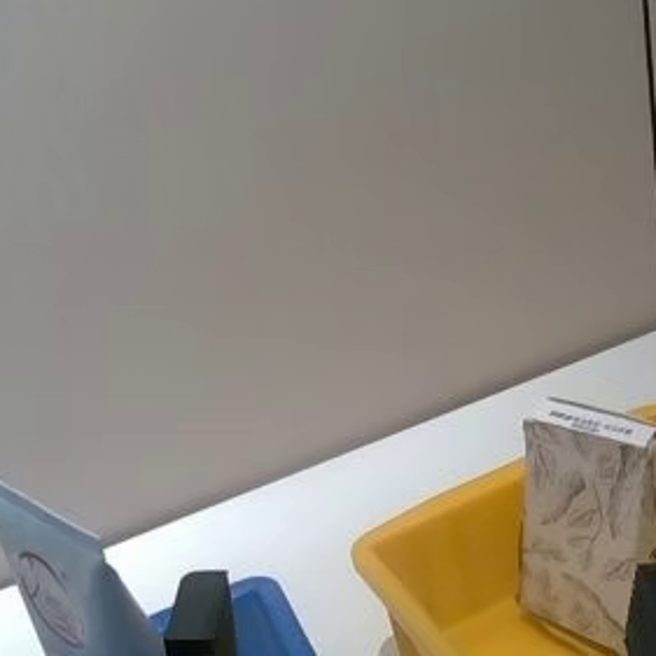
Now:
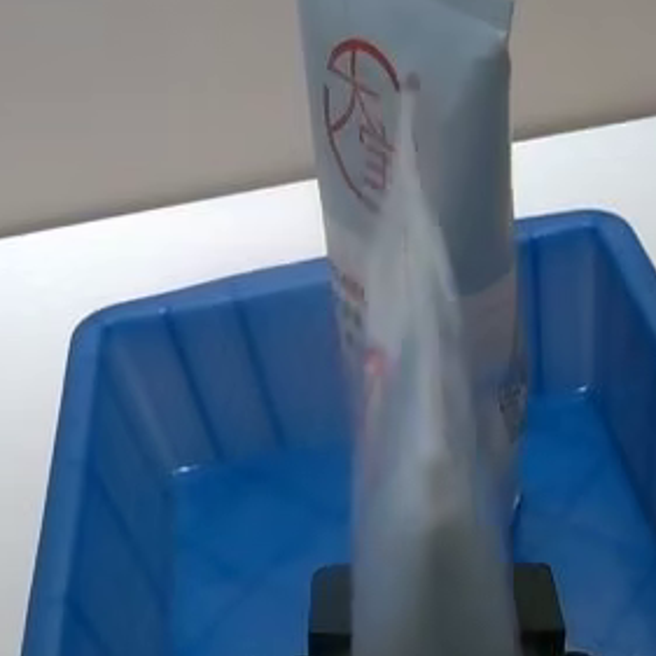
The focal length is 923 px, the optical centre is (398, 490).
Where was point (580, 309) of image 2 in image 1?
[266, 644]
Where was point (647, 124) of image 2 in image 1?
[326, 468]
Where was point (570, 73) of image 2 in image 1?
[256, 448]
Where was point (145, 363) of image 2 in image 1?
out of view
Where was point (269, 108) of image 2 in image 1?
hidden
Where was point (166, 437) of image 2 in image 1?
out of view
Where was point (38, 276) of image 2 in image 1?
out of view
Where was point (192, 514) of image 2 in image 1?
out of view
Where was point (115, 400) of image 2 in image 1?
out of view
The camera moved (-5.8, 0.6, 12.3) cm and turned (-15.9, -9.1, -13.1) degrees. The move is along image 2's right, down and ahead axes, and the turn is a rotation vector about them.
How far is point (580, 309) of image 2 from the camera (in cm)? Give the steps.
Same point in image 1: (266, 644)
Lens distortion: small
Corrected for the turn = (266, 644) rotated by (15.9, 9.1, 13.1) degrees = (412, 371)
Shift in x = 412 - 580 = -168 px
Pixels from centre = 412 - 398 = 14 px
Depth = (focal length * move right - pixels from centre * move ahead) / shift = (923 * (-5.8) - 14 * 12.3) / (-168) = (-5353.4 - 172.2) / (-168) = -5525.6 / (-168) = 32.9 cm
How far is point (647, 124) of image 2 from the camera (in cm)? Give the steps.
Same point in image 1: (326, 468)
Lens distortion: small
Corrected for the turn = (326, 468) rotated by (15.9, 9.1, 13.1) degrees = (510, 205)
Shift in x = 510 - 647 = -137 px
Pixels from centre = 510 - 398 = 112 px
Depth = (focal length * move right - pixels from centre * move ahead) / shift = (923 * (-5.8) - 112 * 12.3) / (-137) = (-5353.4 - 1377.6) / (-137) = -6731 / (-137) = 49.1 cm
